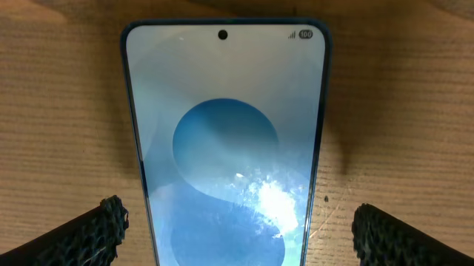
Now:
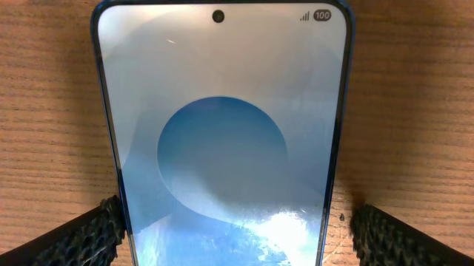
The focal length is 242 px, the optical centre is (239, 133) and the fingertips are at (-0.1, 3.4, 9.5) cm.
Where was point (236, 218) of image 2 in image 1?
[237, 198]
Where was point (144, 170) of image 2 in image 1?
[161, 160]
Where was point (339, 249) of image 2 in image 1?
[324, 226]
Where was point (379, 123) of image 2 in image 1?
[356, 120]
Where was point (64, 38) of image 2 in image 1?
[97, 50]
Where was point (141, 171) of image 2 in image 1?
[159, 161]
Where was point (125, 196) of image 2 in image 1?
[146, 183]
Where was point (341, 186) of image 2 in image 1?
[325, 173]
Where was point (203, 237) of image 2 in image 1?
[209, 214]
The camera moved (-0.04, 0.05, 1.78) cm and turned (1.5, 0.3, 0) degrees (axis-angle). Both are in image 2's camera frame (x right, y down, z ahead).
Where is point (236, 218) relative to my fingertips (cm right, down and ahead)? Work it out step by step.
Match in image 1: (237, 198)
Lens distortion: small
With the camera's turn undone = (237, 198) rotated by (-1.5, -0.3, 0) degrees = (236, 205)
Parallax in y = 205 − 218 = -13 px
Pixels from centre = 205 − 133 = 72 px
Depth = (focal length × move down − pixels from centre × move ahead) ÷ parallax = (242 × 0.05 − 72 × 1.78) ÷ (-13) = (12.1 − 128.16) ÷ (-13) = -116.06 ÷ (-13) = 8.9 cm
Right of the camera = (x − centre x) × depth ÷ focal length = (236 − 239) × 8.9 ÷ 242 = -0.1 cm
Down from the camera = (y − centre y) × depth ÷ focal length = (218 − 133) × 8.9 ÷ 242 = 3.1 cm
Offset = (right, down, depth) − fingertips = (-0.1, 3.1, 8.9) − (-0.1, 3.4, 9.5) = (0.0, -0.3, -0.6) cm
Between the fingers? yes
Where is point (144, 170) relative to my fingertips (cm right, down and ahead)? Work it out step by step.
Match in image 1: (161, 160)
Lens distortion: small
With the camera's turn undone = (161, 160) rotated by (-1.5, -0.3, 0) degrees = (159, 166)
Parallax in x = 159 − 144 = 15 px
Pixels from centre = 159 − 239 = -80 px
Depth = (focal length × move right − pixels from centre × move ahead) ÷ parallax = (242 × (-0.04) − (-80) × 1.78) ÷ 15 = (-9.68 − (-142.4)) ÷ 15 = 132.72 ÷ 15 = 8.8 cm
Right of the camera = (x − centre x) × depth ÷ focal length = (144 − 239) × 8.8 ÷ 242 = -3.5 cm
Down from the camera = (y − centre y) × depth ÷ focal length = (170 − 133) × 8.8 ÷ 242 = 1.3 cm
Offset = (right, down, depth) − fingertips = (-3.5, 1.3, 8.8) − (-0.1, 3.4, 9.5) = (-3.4, -2.1, -0.7) cm
Between the fingers? no
